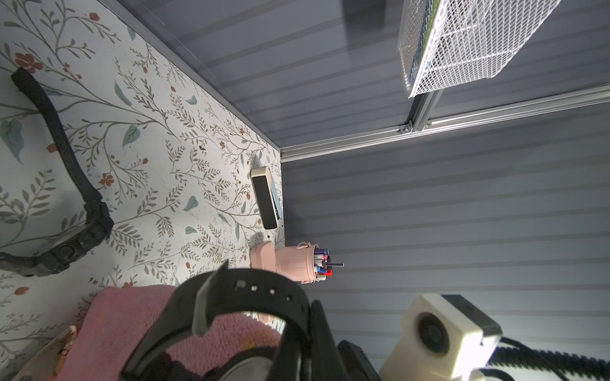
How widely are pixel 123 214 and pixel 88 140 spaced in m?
0.079

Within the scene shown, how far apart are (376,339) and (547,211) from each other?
1.851ft

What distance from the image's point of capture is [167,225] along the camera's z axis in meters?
0.295

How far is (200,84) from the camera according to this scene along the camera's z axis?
409 mm

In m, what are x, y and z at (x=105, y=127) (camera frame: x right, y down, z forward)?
(-0.220, -0.065, 0.236)

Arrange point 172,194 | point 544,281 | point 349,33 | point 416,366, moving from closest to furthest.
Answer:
1. point 416,366
2. point 172,194
3. point 349,33
4. point 544,281

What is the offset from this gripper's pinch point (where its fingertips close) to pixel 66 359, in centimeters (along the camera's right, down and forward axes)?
(-18.6, 7.3, 7.1)

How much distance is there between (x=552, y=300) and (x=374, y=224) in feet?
1.486

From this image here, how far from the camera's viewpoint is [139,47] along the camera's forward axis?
28.4 centimetres

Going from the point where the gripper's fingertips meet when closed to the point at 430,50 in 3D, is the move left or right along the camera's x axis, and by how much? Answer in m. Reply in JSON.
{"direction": "right", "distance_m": 0.136}

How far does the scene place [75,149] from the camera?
0.208 m

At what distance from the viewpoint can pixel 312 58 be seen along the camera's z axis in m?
0.403

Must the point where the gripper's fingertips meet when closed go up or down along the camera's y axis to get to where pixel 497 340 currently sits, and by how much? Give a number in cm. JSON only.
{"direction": "down", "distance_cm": 3.4}

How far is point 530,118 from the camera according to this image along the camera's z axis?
0.609 m

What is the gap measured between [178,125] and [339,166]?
0.524 metres

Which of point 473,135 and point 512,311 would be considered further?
point 473,135

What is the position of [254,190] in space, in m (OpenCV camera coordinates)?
(-0.124, 0.001, 0.533)

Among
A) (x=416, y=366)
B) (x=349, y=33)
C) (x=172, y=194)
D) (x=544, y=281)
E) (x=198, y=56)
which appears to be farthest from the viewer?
(x=544, y=281)

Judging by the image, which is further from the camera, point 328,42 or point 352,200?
point 352,200

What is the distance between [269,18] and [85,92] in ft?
0.827

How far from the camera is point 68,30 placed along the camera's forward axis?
0.214 m

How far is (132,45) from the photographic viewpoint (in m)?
0.275

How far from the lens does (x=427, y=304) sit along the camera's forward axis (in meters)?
0.131

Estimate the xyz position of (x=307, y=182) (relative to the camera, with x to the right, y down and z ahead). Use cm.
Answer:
(1.0, -2.7, 77.3)

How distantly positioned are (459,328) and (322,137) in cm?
66.0

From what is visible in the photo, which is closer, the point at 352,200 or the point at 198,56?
the point at 198,56

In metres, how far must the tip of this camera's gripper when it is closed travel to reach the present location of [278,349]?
0.029
